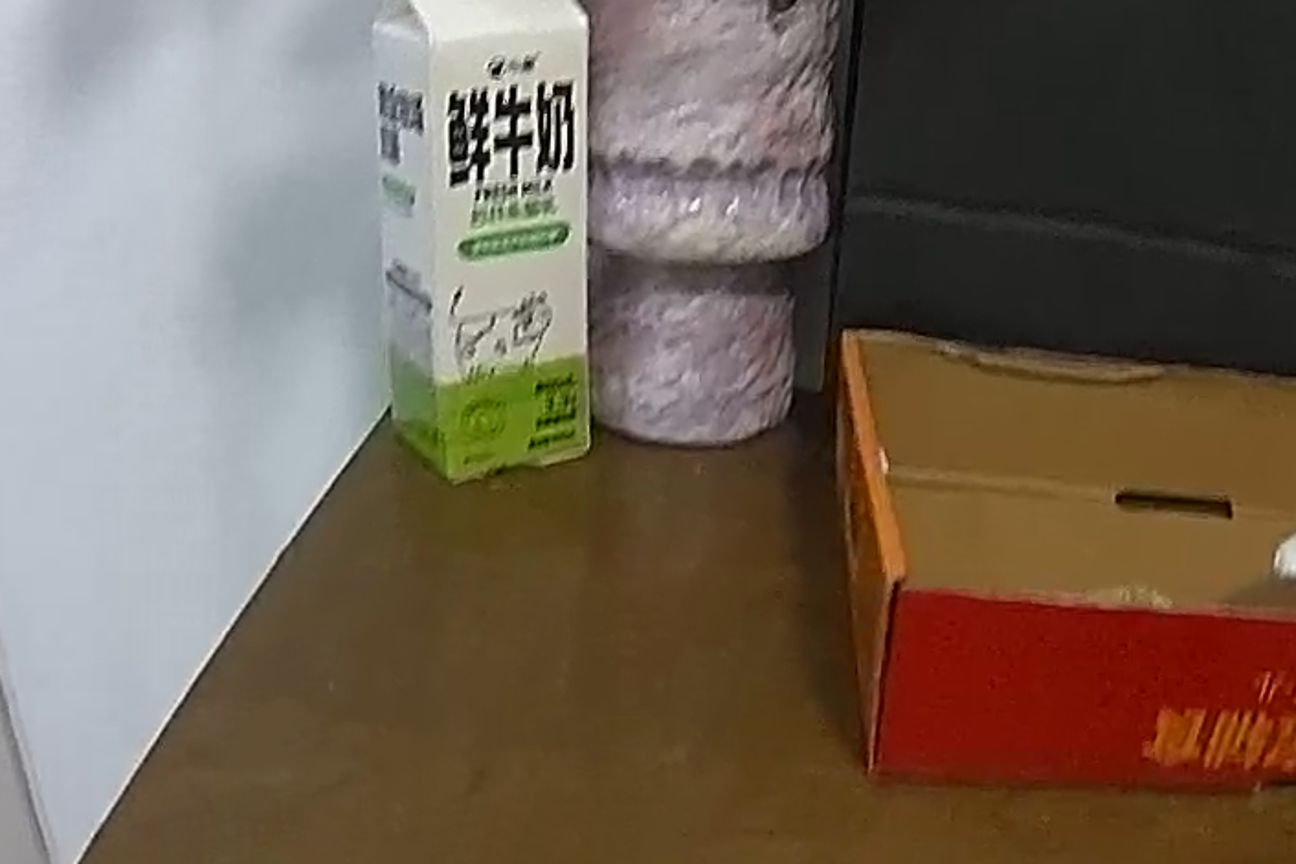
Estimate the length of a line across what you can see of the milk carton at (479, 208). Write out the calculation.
True span: about 8.6 cm
Edges: (385, 209), (585, 208)
Span in pixels = sqrt((585 - 385)^2 + (209 - 208)^2) = 200 px
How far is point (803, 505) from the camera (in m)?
0.595
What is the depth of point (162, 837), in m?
0.382
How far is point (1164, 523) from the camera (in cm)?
60.4
